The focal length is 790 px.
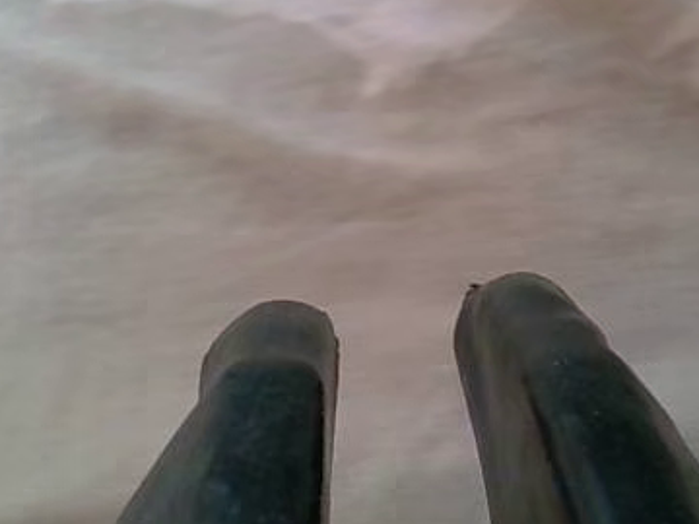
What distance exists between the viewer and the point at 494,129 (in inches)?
6.32

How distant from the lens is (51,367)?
161 mm

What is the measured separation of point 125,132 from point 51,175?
0.018 m

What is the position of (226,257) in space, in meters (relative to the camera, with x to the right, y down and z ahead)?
(-0.025, -0.001, 0.161)

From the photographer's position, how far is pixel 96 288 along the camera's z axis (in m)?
0.164

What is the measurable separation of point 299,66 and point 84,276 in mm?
62

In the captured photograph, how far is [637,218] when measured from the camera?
0.505ft

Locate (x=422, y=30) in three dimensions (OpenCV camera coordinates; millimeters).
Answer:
(15, -47, 162)

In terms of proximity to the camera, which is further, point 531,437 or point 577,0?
point 577,0

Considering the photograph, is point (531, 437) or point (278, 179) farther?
point (278, 179)

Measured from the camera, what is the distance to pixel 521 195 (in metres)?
0.159

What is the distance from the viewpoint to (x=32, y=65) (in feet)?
0.550

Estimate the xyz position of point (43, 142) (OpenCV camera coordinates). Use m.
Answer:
(-0.063, -0.024, 0.167)

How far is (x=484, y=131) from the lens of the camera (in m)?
0.161

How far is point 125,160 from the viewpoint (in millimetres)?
166

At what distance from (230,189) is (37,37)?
0.168 feet

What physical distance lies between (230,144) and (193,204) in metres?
0.014

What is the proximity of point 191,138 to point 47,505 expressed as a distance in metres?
0.079

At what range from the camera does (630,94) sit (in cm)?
15.5

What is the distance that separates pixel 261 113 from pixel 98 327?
0.055 metres

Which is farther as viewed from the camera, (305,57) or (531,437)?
(305,57)
